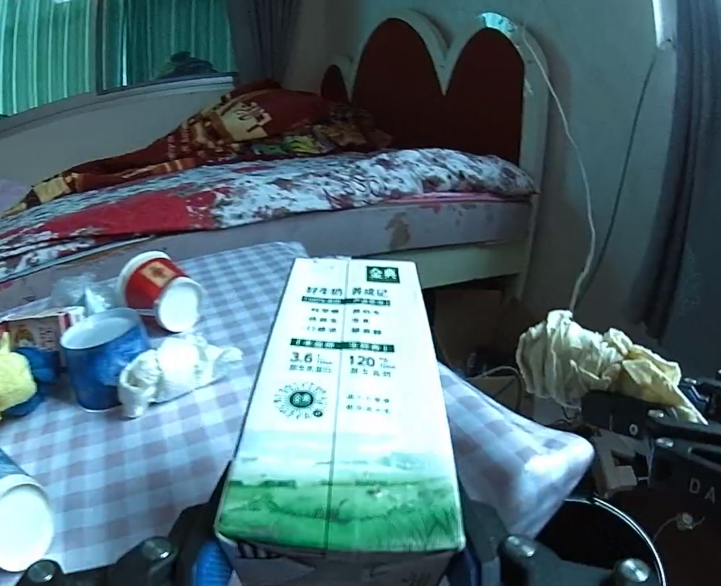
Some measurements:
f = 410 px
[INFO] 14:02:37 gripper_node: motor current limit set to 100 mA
(1) Does the spot at (482, 397) appear closer to the camera than the spot at (642, 353) in this picture? Yes or no?
Solution: No
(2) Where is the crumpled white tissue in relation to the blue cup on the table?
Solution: The crumpled white tissue is right next to the blue cup, on its right side.
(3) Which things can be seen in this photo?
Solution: In view are a milk carton, paper cups, a blue cup, crumpled tissue, a checked tablecloth, a bed with floral bedding, curtains, and a black robot arm or gripper holding a pale cloth.
(4) is the spot at (509, 134) nearer to camera compared to the table @ (96, 444)
Yes or no?
Solution: No
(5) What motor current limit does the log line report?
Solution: The log line reports a motor current limit of 100 mA.
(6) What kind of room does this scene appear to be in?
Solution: A bedroom
